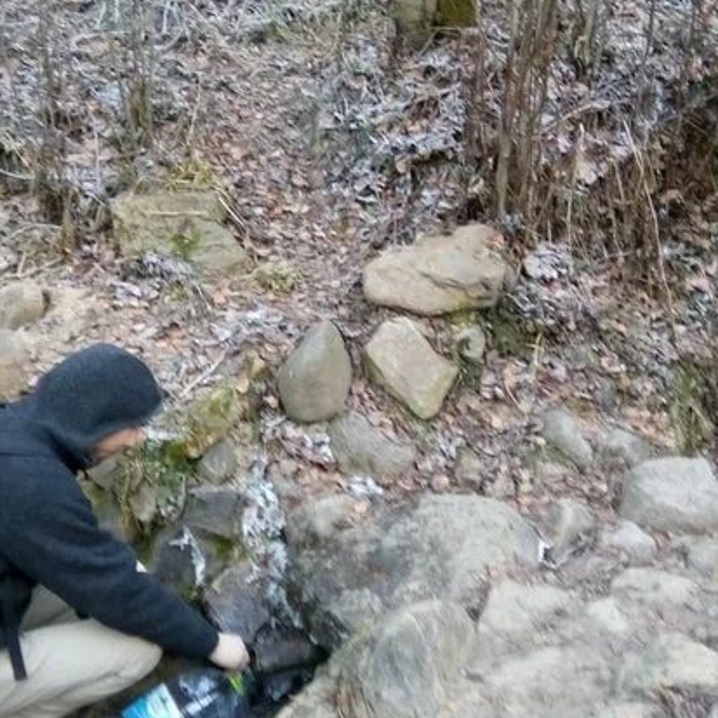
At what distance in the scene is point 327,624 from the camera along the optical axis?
4167 mm

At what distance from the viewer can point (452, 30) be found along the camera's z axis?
681 cm

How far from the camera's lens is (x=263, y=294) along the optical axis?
220 inches

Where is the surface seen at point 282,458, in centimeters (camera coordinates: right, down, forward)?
(-35, 46, 491)

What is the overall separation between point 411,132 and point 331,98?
28.5 inches

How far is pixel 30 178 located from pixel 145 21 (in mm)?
1424

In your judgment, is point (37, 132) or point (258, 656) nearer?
point (258, 656)

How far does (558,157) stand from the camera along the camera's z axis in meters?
5.86

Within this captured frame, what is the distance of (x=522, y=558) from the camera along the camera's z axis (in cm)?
423

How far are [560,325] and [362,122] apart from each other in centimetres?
185

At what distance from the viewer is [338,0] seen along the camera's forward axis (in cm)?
764

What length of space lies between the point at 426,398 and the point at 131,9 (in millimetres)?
3706

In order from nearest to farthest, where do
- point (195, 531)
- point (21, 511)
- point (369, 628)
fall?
point (21, 511) < point (369, 628) < point (195, 531)

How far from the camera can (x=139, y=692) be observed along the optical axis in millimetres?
4105

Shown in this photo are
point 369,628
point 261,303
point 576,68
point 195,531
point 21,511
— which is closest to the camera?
point 21,511

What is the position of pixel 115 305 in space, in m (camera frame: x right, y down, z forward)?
(-1.24, -0.27, 5.42)

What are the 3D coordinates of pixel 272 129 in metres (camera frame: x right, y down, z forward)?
(-0.54, -1.43, 6.69)

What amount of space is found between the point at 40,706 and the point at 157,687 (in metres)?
0.40

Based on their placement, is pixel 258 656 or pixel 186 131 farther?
pixel 186 131

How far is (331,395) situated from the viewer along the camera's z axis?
5016 millimetres

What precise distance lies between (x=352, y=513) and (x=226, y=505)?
0.55m

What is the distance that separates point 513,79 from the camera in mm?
5538
